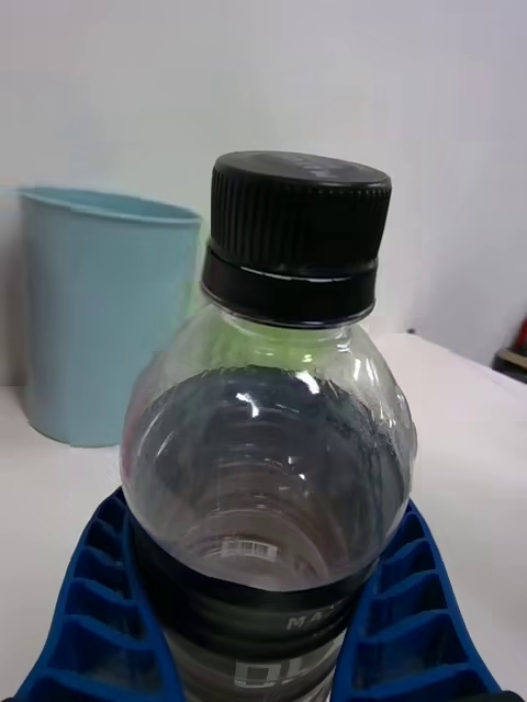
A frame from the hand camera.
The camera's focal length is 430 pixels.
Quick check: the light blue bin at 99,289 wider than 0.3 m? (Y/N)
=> N.
